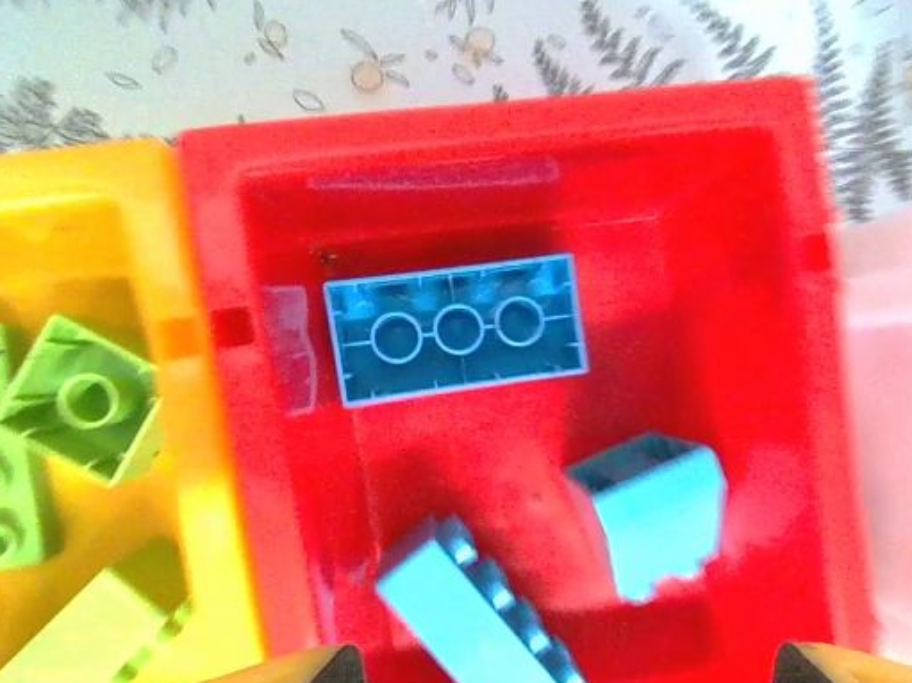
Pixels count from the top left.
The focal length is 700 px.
If the robot picked up the yellow container at pixel 50,173, would it need to carry it left or right to reach the red container at pixel 516,129? Answer: right
If the gripper travels 1 inch the way it's pointing, do its fingertips stop short of the point level with the yellow container at pixel 50,173? Answer: yes
